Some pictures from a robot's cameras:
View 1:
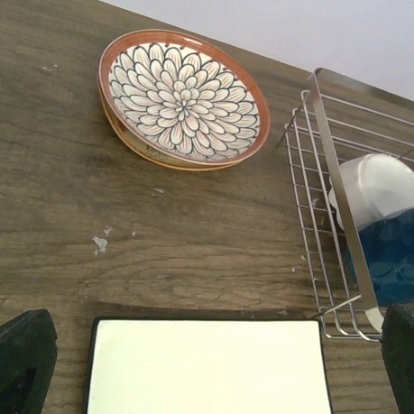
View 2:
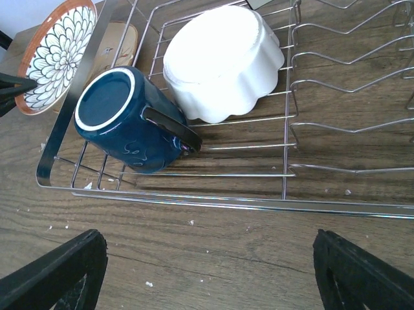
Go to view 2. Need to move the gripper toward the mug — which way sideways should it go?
left
